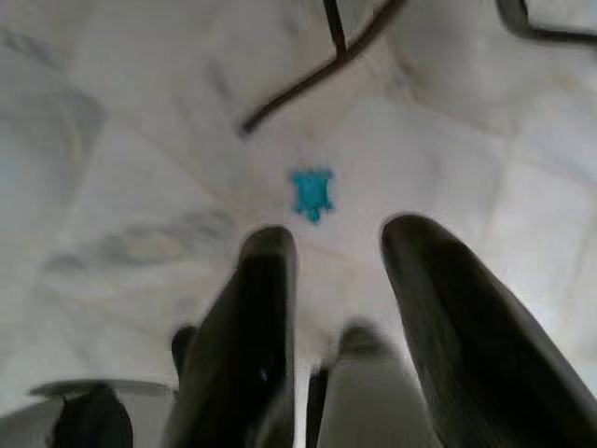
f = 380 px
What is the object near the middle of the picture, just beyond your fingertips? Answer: It is a small blue turtle-shaped object, probably a toy.
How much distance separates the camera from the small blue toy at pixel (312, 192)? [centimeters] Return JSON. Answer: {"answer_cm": 62.6}
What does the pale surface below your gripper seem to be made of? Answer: Marble or marble-look tile
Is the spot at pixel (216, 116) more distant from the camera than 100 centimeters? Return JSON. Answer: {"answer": false}
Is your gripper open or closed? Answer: My gripper is open, with a gap between its two fingers.
